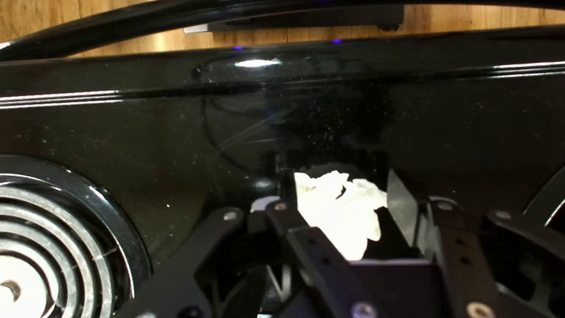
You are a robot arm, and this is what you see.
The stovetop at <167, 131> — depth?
The stovetop at <167, 131> sits about 8.6 in away.
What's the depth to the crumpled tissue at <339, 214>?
It's 8.2 in away.
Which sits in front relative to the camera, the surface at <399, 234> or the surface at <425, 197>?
Pretty sure it's the surface at <425, 197>.
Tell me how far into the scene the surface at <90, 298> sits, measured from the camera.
Close to 8.8 in.
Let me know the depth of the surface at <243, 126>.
Its depth is about 8.4 in.
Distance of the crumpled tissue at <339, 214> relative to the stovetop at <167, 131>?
My estimate is 4.9 in.
